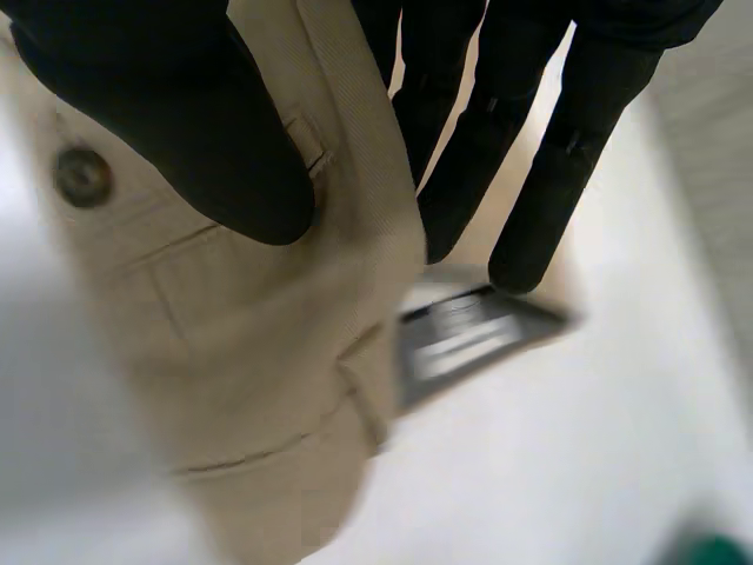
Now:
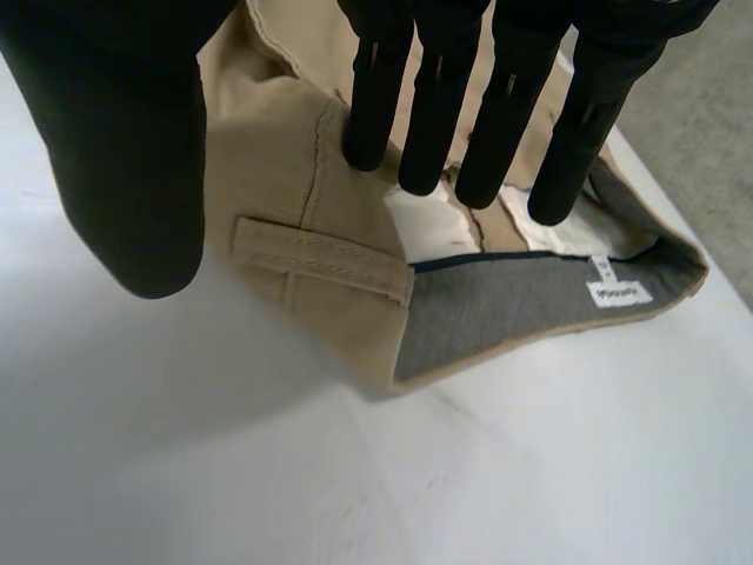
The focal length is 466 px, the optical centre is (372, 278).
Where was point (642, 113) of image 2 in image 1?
[690, 150]
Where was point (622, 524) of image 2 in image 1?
[536, 472]
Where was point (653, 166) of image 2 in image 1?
[685, 201]
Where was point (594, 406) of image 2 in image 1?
[544, 390]
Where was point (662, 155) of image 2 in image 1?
[697, 194]
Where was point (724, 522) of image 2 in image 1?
[620, 496]
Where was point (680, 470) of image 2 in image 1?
[598, 452]
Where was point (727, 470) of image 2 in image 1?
[640, 464]
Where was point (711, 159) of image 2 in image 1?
[738, 208]
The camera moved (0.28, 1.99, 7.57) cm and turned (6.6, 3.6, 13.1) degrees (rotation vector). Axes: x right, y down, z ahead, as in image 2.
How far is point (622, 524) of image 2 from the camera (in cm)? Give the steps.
Match in image 1: (536, 472)
Lens distortion: small
With the camera's turn undone = (536, 472) rotated by (-6.6, -3.6, -13.1) degrees = (558, 491)
Shift in x = 558 − 622 = -64 px
Pixels from centre = 558 − 372 = 186 px
Depth = (focal length × move right − pixels from centre × move ahead) ÷ shift = (466 × 0.28 − 186 × 7.57) ÷ (-64) = (130.48 − 1408.02) ÷ (-64) = -1277.54 ÷ (-64) = 20.0 cm
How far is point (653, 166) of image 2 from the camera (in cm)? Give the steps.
Match in image 1: (685, 201)
Lens distortion: small
With the camera's turn undone = (685, 201) rotated by (-6.6, -3.6, -13.1) degrees = (621, 195)
Shift in x = 621 − 653 = -32 px
Pixels from centre = 621 − 372 = 249 px
Depth = (focal length × move right − pixels from centre × move ahead) ÷ shift = (466 × 0.28 − 249 × 7.57) ÷ (-32) = (130.48 − 1884.93) ÷ (-32) = -1754.45 ÷ (-32) = 54.8 cm
